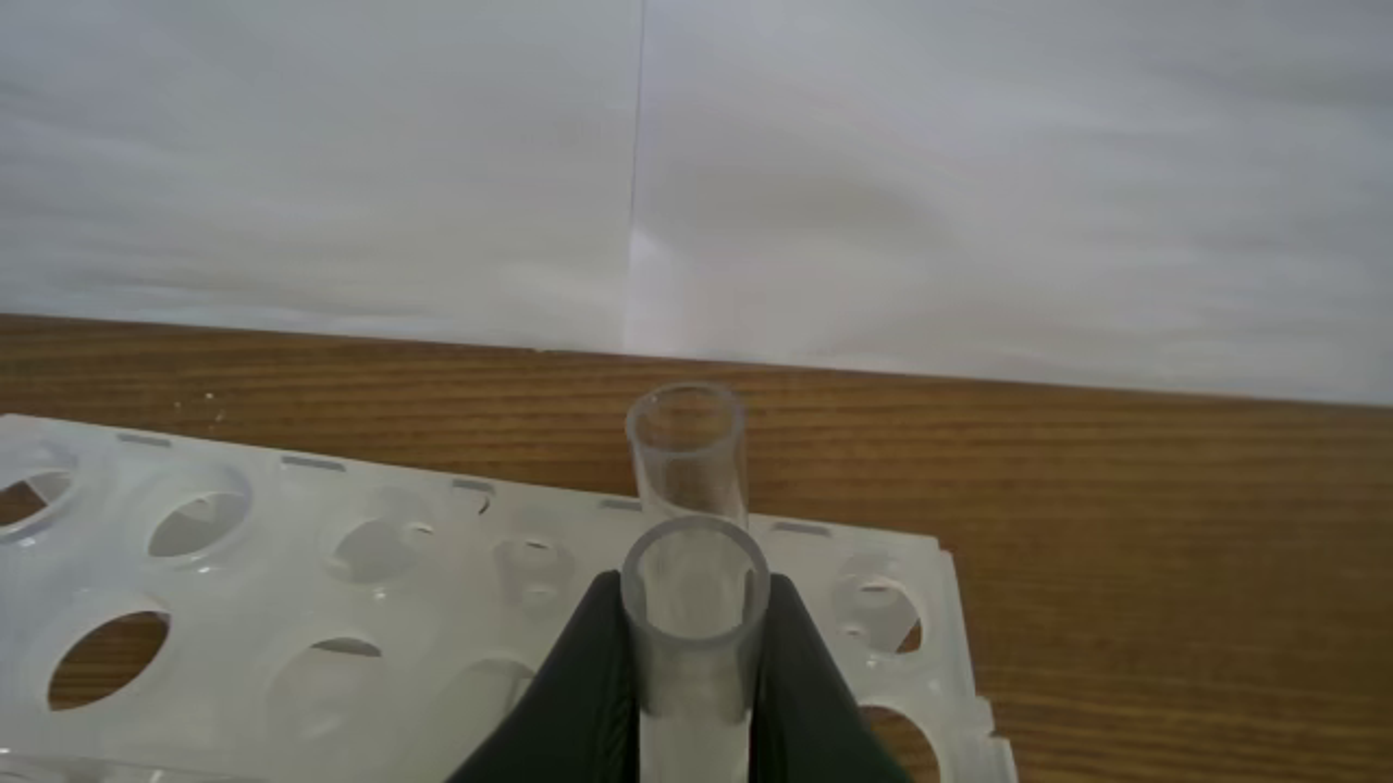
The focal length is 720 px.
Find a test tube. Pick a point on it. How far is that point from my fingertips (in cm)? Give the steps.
Where the fingertips would meet: pixel (695, 617), depth ≈ 9.9 cm
Test tube: pixel (684, 425), depth ≈ 27.7 cm
Ahead = object depth - fingertip depth = 27.7 - 9.9 = 17.8 cm
Right of the fingertips ≈ -0.4 cm
Down from the fingertips ≈ -2.0 cm
Distance = √(ahead² + right² + down²) = √(17.8² + (-0.4)² + (-2.0)²) = 17.9 cm
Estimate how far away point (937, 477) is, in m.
0.27
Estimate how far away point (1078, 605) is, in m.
0.24
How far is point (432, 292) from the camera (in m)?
0.28
